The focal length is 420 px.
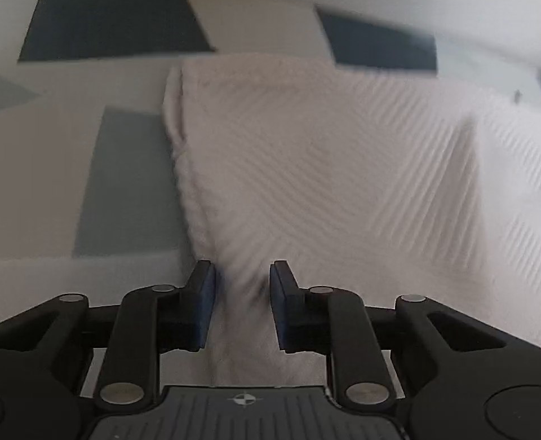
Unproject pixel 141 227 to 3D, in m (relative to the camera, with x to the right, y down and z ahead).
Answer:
(-0.051, 0.004, 0.164)

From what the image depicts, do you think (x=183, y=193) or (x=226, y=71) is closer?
(x=183, y=193)

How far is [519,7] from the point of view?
29.6 cm

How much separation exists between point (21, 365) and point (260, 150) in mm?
145

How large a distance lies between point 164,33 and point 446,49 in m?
0.22

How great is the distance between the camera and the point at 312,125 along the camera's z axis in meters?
0.20

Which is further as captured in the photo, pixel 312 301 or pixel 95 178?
pixel 95 178

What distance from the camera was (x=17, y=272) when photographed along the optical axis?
140 millimetres

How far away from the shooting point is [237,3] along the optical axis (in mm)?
232

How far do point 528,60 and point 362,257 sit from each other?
1.140ft

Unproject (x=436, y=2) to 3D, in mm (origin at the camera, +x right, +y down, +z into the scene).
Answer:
(138, -169, 286)

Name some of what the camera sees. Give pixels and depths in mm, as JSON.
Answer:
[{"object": "patterned tabletop", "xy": [16, 146], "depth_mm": 157}, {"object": "white textured cloth", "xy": [382, 181], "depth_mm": 204}]

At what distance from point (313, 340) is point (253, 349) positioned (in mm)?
45

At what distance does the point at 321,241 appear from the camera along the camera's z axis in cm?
17.2

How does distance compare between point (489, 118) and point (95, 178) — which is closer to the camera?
point (95, 178)

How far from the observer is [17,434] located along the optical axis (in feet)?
0.15

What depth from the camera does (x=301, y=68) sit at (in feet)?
0.73

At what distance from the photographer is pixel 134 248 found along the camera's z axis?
0.524 feet
